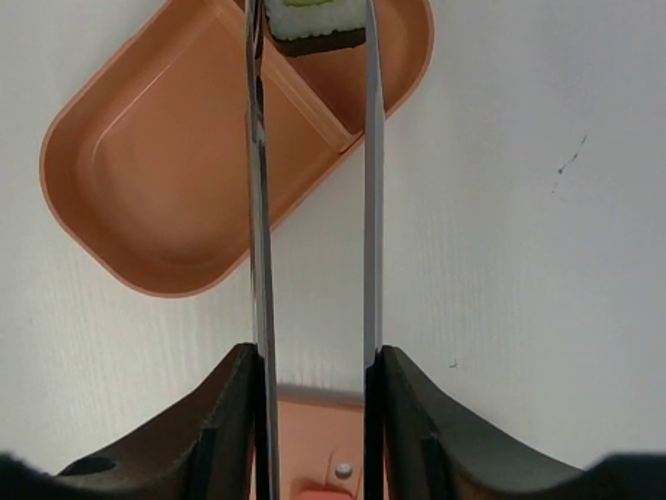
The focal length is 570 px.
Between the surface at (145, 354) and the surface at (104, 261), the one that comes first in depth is the surface at (104, 261).
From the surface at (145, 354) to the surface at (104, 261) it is 3 inches.
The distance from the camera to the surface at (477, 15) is 12 inches.
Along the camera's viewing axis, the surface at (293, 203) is 11 inches out.
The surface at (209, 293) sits 12 inches from the camera.
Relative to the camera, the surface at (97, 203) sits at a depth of 11 inches.
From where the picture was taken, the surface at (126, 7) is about 11 inches away.
